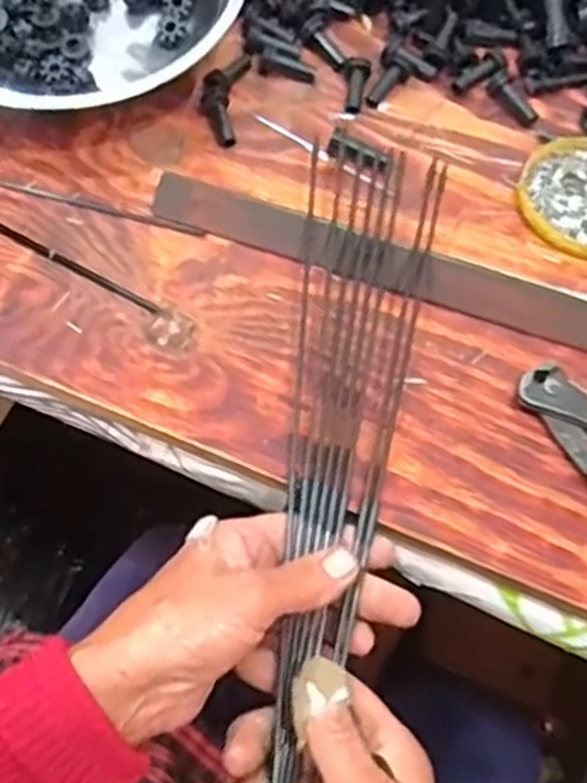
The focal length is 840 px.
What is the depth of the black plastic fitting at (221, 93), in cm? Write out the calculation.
Endpoints: (244, 53), (224, 148)
True size: about 6.3 cm
Size in pixels = sqrt((244 - 224)^2 + (148 - 53)^2) = 97 px
Distance = focal length * true size / size in pixels = 840 * 6.3 / 97 = 54.6 cm
